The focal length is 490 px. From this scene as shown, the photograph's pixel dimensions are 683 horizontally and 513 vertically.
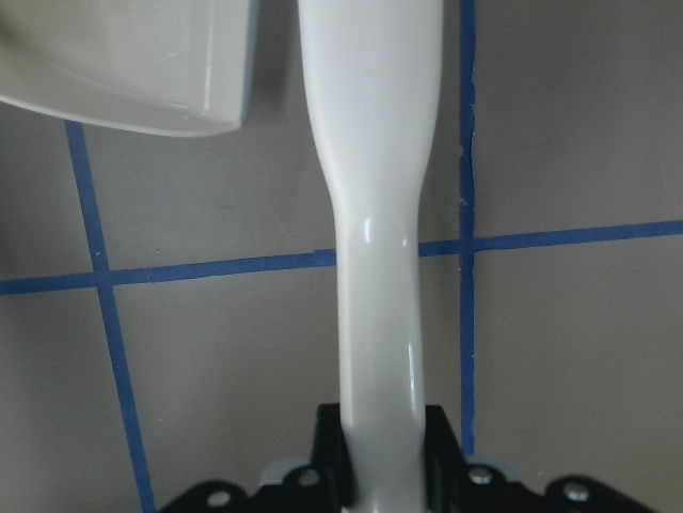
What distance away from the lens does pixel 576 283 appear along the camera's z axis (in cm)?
35.0

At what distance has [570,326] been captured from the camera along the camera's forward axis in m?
0.36

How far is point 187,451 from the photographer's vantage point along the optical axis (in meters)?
0.36

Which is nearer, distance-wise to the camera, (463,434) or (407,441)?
(407,441)

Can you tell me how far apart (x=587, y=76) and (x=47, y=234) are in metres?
0.36

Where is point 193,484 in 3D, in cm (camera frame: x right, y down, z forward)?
(-11.5, 17.3, 36.8)

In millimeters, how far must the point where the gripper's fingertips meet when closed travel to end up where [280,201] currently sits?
194

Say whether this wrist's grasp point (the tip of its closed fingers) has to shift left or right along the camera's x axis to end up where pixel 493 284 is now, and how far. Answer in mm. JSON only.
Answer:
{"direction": "right", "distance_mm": 91}

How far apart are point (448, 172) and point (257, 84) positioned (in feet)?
0.44

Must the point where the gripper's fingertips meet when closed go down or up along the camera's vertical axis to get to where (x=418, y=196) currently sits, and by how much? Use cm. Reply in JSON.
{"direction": "up", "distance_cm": 7.6}

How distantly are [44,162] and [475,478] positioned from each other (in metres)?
0.31

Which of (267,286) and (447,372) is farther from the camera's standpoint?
(447,372)

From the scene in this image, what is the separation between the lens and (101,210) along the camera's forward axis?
1.028ft

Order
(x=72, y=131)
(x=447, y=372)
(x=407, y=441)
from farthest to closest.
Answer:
(x=447, y=372) > (x=72, y=131) > (x=407, y=441)

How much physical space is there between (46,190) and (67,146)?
0.104ft

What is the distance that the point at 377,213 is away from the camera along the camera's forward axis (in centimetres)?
13.4

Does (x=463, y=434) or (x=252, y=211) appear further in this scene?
(x=463, y=434)

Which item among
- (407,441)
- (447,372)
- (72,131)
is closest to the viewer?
(407,441)

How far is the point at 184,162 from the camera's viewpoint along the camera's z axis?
1.017 ft

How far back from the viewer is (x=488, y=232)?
13.23 inches

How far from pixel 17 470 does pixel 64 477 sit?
3.3 cm

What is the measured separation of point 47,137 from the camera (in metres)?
0.30

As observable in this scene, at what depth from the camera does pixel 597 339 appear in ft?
1.19

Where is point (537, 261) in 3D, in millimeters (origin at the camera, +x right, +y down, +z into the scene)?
(132, 6, 344)

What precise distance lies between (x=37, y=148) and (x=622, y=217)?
38.4 cm

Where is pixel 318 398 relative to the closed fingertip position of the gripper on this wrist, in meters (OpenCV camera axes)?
(-0.032, 0.045, 0.197)

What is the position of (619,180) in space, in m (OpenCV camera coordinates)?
(0.184, -0.050, 0.334)
